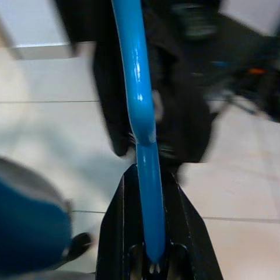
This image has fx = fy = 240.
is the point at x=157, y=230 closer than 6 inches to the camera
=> yes
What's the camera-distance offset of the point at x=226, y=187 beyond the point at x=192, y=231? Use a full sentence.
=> The additional distance from the camera to the point at x=226, y=187, beyond the point at x=192, y=231, is 32.1 inches.
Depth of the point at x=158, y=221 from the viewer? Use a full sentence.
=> In this image, the depth of the point at x=158, y=221 is roughly 2.6 inches.
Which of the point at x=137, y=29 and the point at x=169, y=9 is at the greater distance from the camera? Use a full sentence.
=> Of the two, the point at x=137, y=29 and the point at x=169, y=9, the farther is the point at x=169, y=9.
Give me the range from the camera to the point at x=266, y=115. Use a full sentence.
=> The range from the camera to the point at x=266, y=115 is 40.6 inches.
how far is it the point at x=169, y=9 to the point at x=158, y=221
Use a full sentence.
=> The distance separating the point at x=169, y=9 and the point at x=158, y=221 is roughly 37.9 inches.
